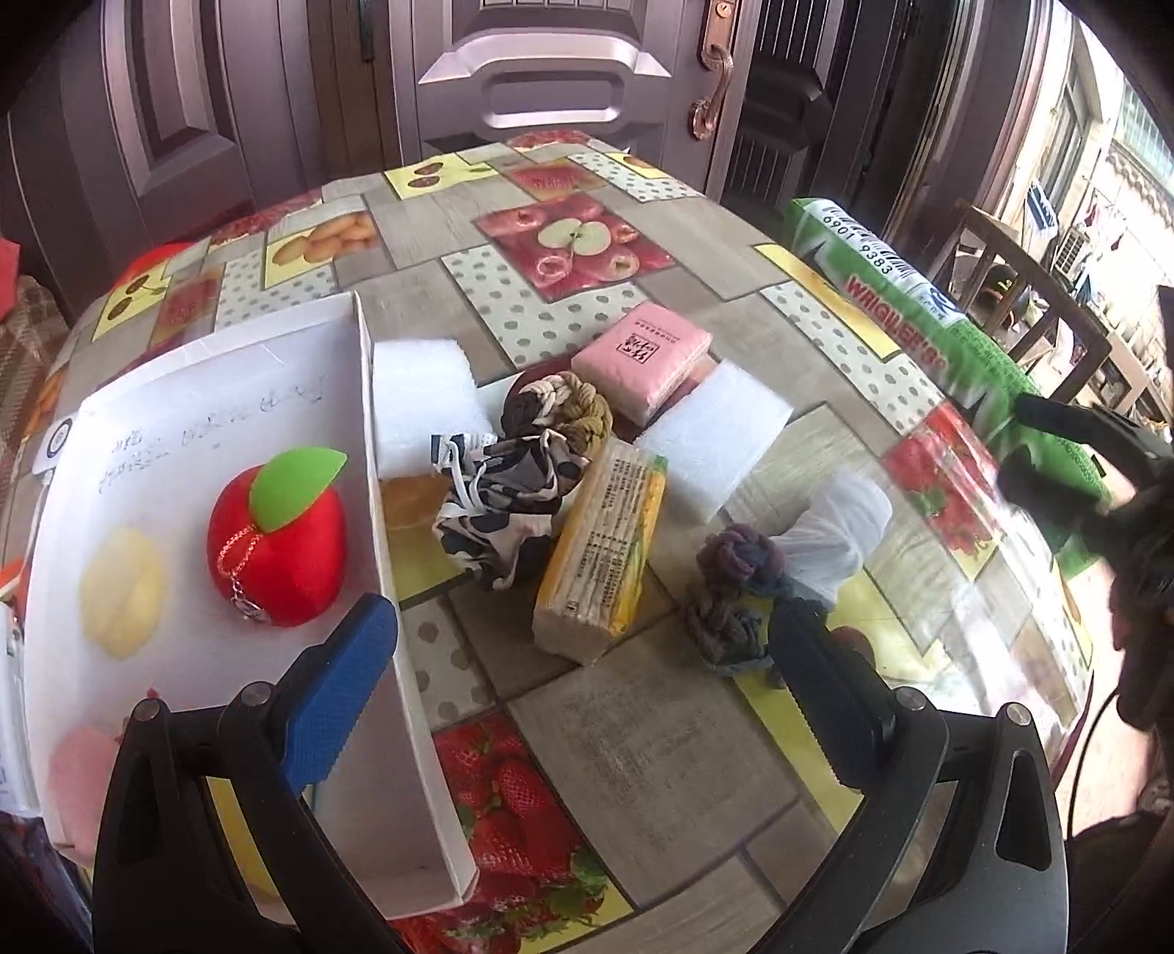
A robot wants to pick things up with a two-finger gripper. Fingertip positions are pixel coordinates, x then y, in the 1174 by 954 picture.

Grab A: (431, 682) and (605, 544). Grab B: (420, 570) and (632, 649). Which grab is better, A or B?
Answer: B

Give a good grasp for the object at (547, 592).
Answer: [[569, 674], [670, 491]]

